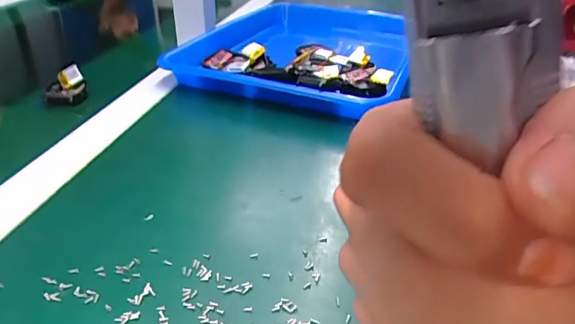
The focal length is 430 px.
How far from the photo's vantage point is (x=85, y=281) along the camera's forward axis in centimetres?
22.8

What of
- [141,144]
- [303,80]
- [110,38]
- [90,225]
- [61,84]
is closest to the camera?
[90,225]

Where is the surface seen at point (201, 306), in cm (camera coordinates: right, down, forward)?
(-4.3, 7.2, 21.8)

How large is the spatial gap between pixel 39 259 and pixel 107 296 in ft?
0.171

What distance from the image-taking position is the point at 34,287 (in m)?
0.224

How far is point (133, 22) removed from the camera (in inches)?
85.61

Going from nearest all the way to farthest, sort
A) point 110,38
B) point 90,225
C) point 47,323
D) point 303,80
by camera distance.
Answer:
point 47,323, point 90,225, point 303,80, point 110,38

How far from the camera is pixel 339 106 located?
39.5cm

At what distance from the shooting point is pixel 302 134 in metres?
0.403

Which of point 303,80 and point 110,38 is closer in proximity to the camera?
point 303,80

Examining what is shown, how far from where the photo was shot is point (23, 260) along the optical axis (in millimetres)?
241

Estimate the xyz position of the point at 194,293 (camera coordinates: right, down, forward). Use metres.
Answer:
(-0.048, 0.068, 0.225)

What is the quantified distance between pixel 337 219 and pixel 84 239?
0.504ft

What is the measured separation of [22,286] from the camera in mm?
224

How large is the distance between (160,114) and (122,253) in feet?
0.646

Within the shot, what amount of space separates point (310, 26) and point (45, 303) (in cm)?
61.8

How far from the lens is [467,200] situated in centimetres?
7.6

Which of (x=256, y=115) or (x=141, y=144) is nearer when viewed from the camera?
(x=141, y=144)

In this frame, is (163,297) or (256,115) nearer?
(163,297)

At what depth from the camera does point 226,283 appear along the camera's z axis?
0.233 metres

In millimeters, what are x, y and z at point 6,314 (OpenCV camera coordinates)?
(-136, 74, 210)

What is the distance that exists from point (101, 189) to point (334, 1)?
39.36 inches
